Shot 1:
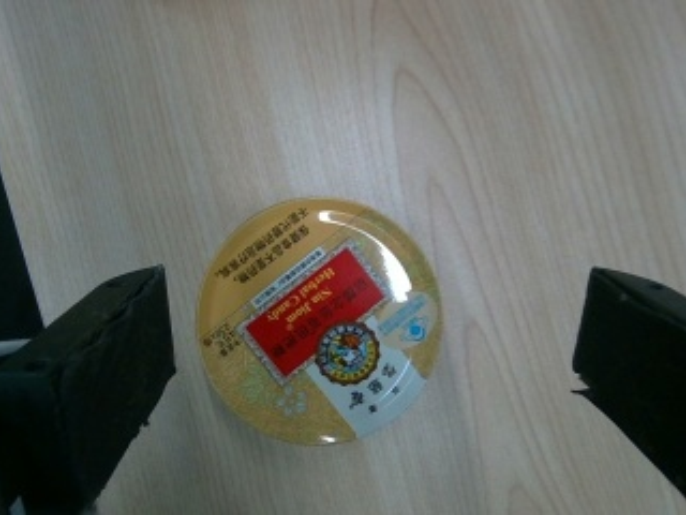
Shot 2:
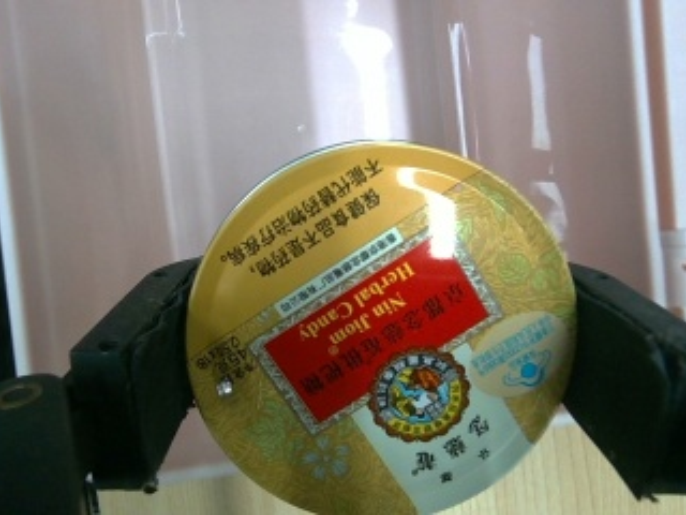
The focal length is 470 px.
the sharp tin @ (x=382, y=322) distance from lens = 74 millimeters.
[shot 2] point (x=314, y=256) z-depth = 73 millimeters.
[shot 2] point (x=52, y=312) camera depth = 111 millimeters.
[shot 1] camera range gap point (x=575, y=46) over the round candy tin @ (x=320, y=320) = 39 millimeters.
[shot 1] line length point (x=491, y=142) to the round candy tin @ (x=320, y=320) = 88 millimeters.
